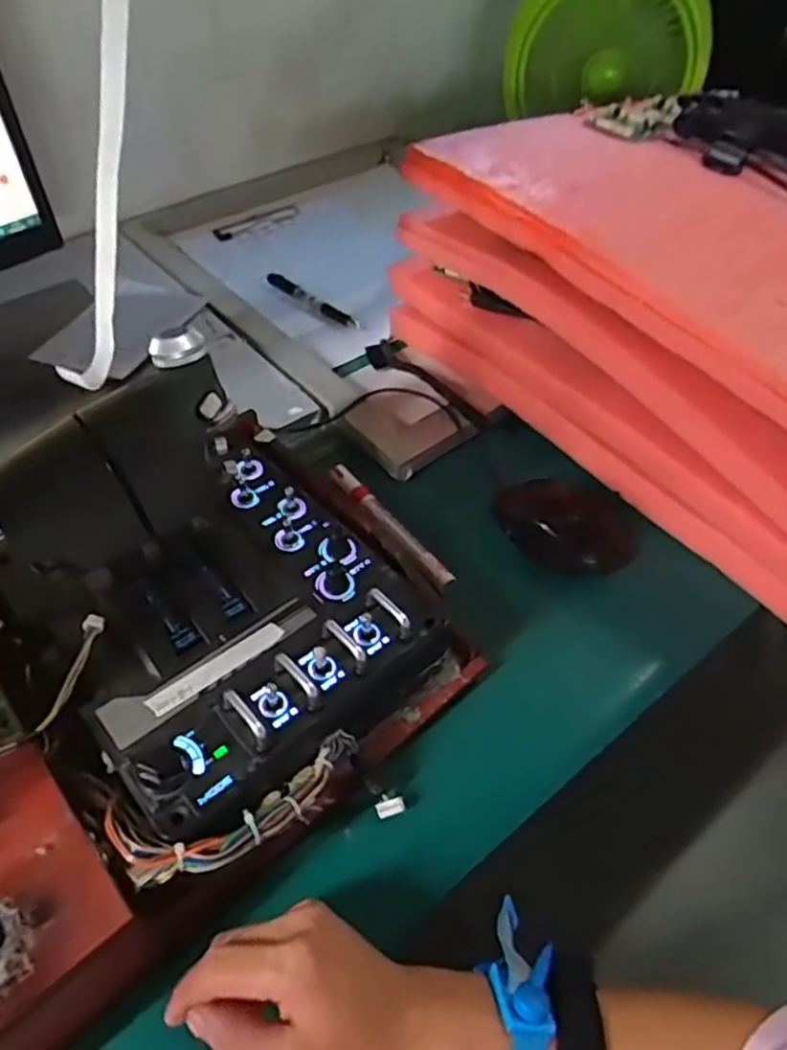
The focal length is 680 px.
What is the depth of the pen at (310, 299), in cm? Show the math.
Opposite edges: (266, 275), (357, 328)
Physical size across the line of sight: about 11.0 cm
Size in pixels = sqrt((357 - 266)^2 + (328 - 275)^2) = 105 px
Distance from the camera = focal length * physical size / size in pixels = 680 * 11.0 / 105 = 71.2 cm
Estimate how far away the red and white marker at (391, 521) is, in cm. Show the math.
Opposite edges: (332, 468), (449, 585)
Physical size across the line of sight: about 12.5 cm
Size in pixels = sqrt((449 - 332)^2 + (585 - 468)^2) = 165 px
Distance from the camera = focal length * physical size / size in pixels = 680 * 12.5 / 165 = 51.5 cm
